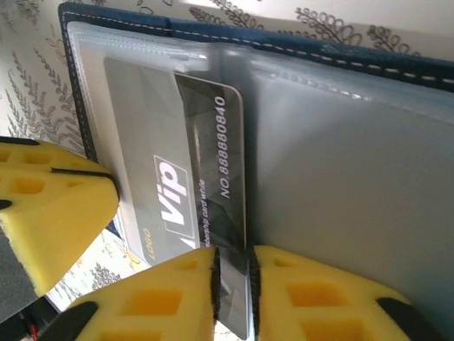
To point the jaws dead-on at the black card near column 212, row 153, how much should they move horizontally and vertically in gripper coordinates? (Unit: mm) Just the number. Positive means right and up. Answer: (-6, 31)
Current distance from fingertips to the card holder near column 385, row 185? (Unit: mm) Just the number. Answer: 49
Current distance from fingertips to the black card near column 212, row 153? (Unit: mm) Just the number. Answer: 32
